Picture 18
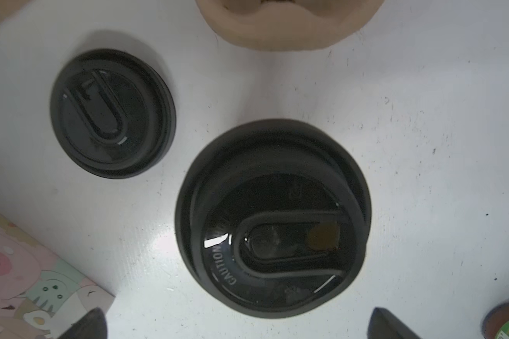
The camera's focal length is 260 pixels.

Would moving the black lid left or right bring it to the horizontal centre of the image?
right
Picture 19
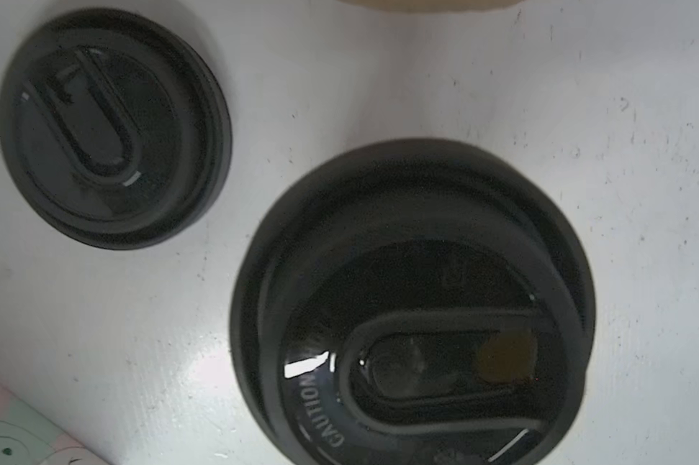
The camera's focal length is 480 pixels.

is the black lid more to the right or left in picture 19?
left
